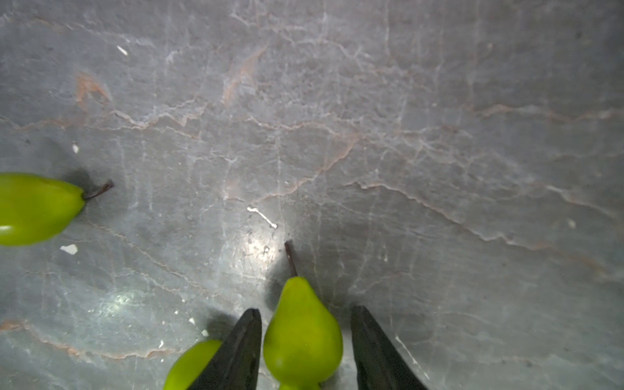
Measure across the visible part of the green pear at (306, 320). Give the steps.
Real size ≈ 2.5 cm
Edges: (274, 313), (339, 328)
Size in the image = sqrt((339 - 274)^2 + (328 - 313)^2) = 67 px
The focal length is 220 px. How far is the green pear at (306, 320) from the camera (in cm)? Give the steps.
Depth = focal length * real size / size in the image = 220 * 2.5 / 67 = 8.2 cm
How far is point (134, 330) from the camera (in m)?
0.12
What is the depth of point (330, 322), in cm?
8.2
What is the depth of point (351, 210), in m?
0.09
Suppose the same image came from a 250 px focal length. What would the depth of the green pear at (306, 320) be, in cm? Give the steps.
Depth = focal length * real size / size in the image = 250 * 2.5 / 67 = 9.3 cm
